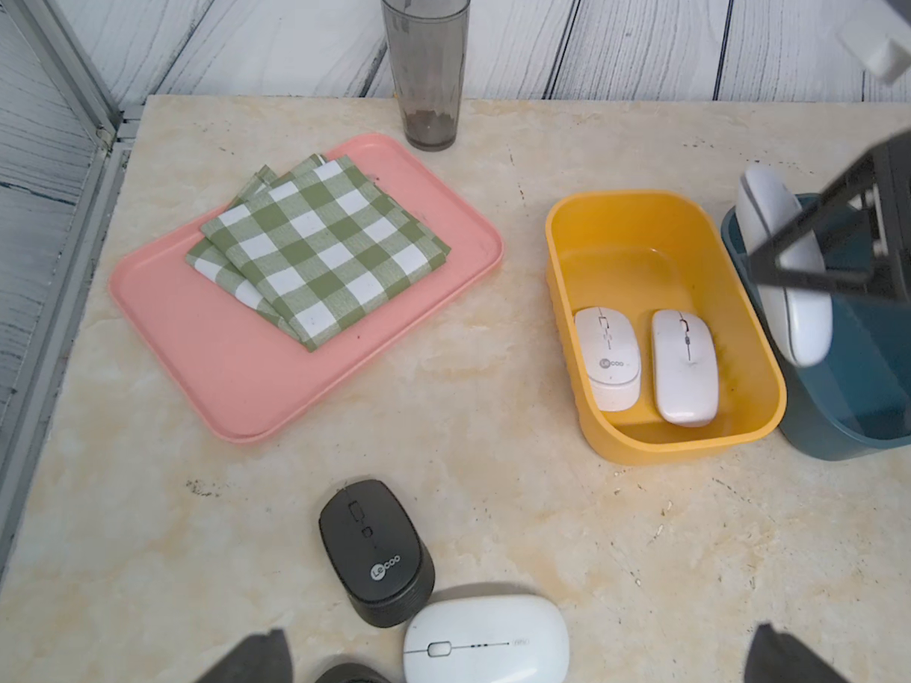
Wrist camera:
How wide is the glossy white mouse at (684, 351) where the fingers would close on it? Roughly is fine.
2 in
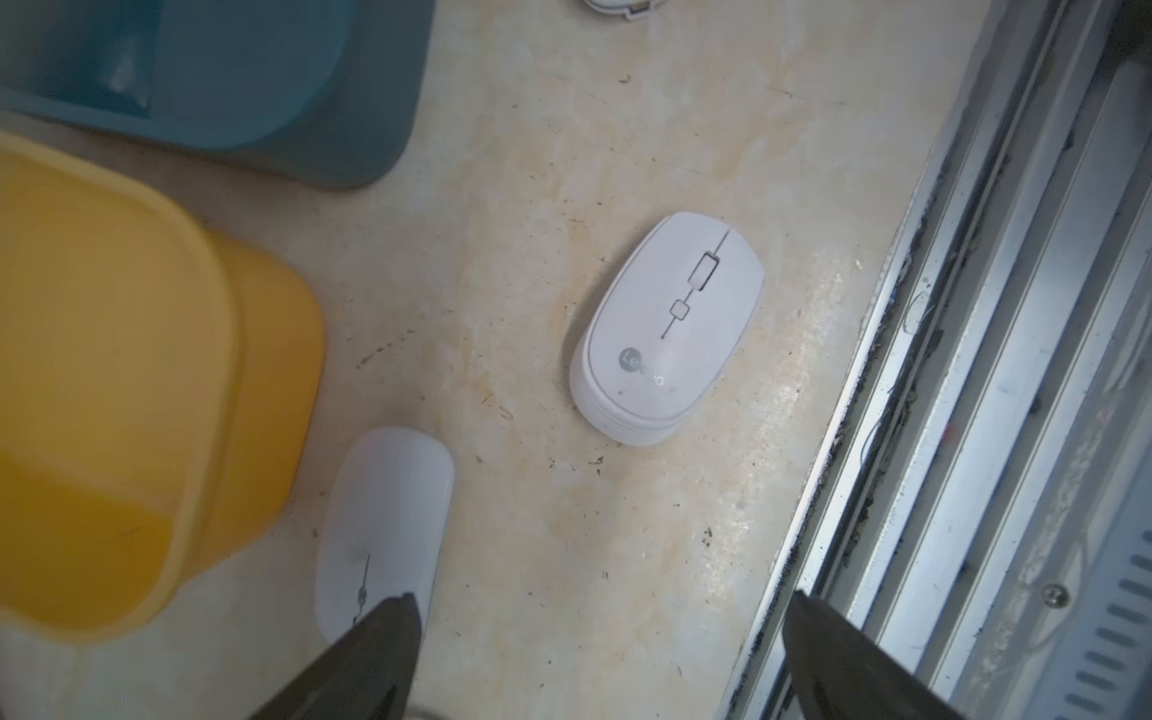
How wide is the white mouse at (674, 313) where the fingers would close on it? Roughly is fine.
2 in
